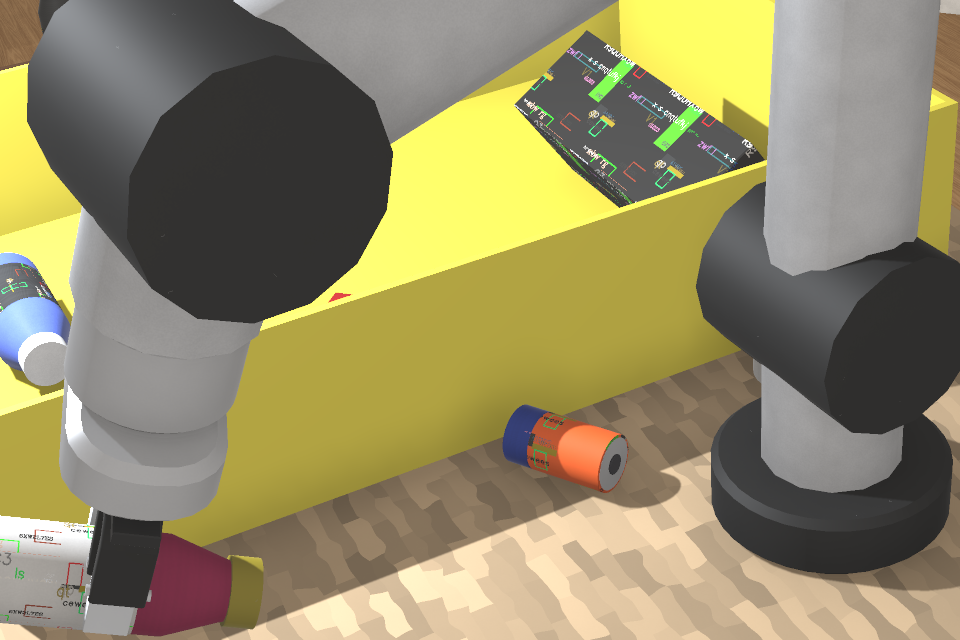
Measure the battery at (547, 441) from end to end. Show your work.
Physical size ~ 6.7 cm
Endpoints: (506, 428), (624, 467)
Size in the image = sqrt((624 - 506)**2 + (467 - 428)**2) = 124 px
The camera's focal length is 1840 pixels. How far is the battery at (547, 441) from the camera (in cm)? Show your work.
Distance from the camera = focal length * physical size / size in the image = 1840 * 6.7 / 124 = 99.4 cm
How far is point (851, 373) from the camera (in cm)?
85.8
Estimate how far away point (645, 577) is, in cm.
93.7
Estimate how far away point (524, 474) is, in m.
1.016
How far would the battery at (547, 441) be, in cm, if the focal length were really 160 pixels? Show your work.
Distance from the camera = focal length * physical size / size in the image = 160 * 6.7 / 124 = 8.6 cm
